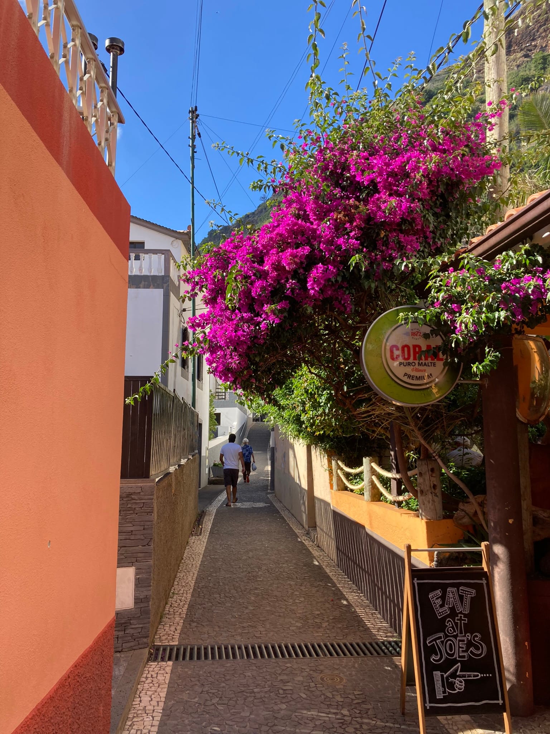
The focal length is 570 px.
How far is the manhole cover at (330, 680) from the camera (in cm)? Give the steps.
Opposite edges: (319, 679), (345, 679)
Physical span ≈ 20.5 cm
Apparent span = 345 − 319 = 26 px
Depth = focal length × physical span ÷ apparent span = 570 × 20.5 ÷ 26 = 449.4 cm
